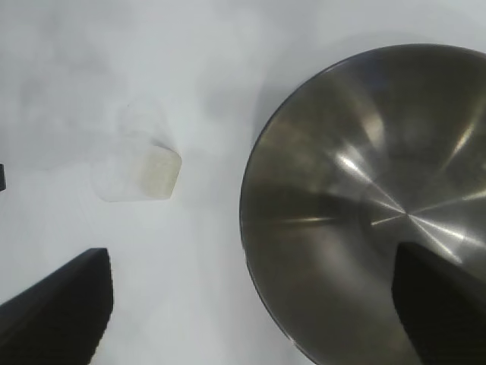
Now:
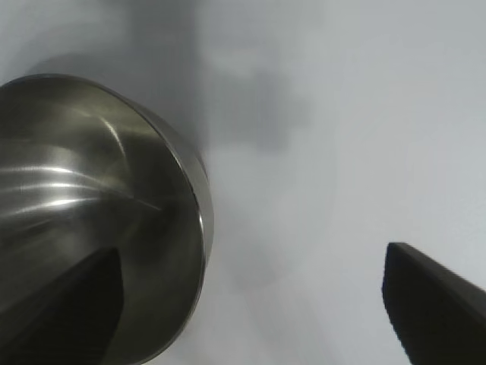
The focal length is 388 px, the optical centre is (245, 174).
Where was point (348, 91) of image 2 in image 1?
out of view
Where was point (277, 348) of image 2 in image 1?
out of view
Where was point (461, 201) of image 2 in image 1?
out of view
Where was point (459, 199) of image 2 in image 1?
out of view
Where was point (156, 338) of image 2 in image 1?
[303, 315]
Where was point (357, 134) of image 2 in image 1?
out of view
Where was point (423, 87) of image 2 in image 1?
out of view
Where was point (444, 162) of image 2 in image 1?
out of view
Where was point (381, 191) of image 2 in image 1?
out of view
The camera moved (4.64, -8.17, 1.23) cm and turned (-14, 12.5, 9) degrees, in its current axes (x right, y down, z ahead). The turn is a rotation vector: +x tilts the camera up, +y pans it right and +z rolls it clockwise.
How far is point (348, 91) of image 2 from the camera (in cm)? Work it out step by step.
In image 1: out of view, so can't triangulate
Depth by eye ≈ 27.3 cm
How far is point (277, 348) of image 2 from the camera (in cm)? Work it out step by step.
In image 1: out of view, so can't triangulate
Depth by eye ≈ 30.5 cm
